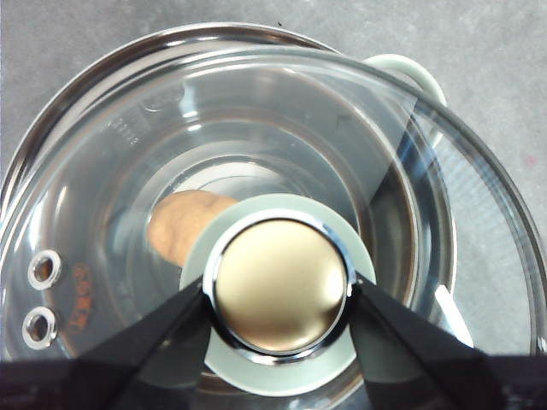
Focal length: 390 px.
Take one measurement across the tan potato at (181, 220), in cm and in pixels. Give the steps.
Actual size ≈ 4.7 cm
Endpoints: (156, 250), (207, 191)
Size in pixels = sqrt((207 - 156)^2 + (250 - 191)^2) = 78 px
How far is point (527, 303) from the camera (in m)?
0.364
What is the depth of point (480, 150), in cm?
18.2
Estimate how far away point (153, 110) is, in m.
0.212
